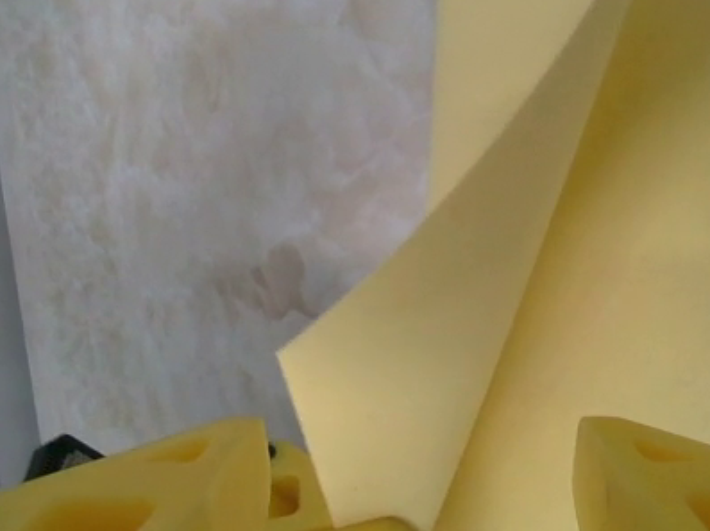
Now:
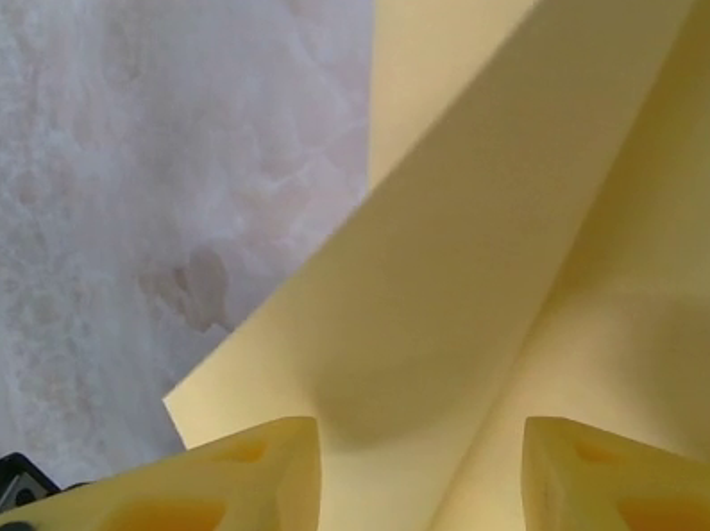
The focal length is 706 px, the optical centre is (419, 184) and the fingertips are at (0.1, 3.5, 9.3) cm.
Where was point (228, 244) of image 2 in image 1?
[304, 237]
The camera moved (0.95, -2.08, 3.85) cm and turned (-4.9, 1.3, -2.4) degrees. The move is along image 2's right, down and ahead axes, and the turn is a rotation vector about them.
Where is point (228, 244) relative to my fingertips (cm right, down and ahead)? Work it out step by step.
Same point in image 1: (304, 237)
Lens distortion: small
Corrected for the turn = (304, 237) rotated by (4.9, -1.3, 2.4) degrees = (287, 171)
Disparity in y = 171 - 244 = -73 px
Pixels from centre = 171 - 184 = -13 px
Depth = (focal length × move down - pixels from centre × move ahead) / disparity = (706 × (-2.08) - (-13) × 3.85) / (-73) = (-1468.48 - (-50.05)) / (-73) = -1418.43 / (-73) = 19.4 cm
Right of the camera = (x - centre x) × depth / focal length = (228 - 419) × 19.4 / 706 = -5.2 cm
Down from the camera = (y - centre y) × depth / focal length = (244 - 184) × 19.4 / 706 = 1.6 cm
Offset = (right, down, depth) - fingertips = (-5.2, 1.6, 19.4) - (0.1, 3.5, 9.3) = (-5.3, -1.9, 10.1) cm
Would the fingertips close on that exact spot? no
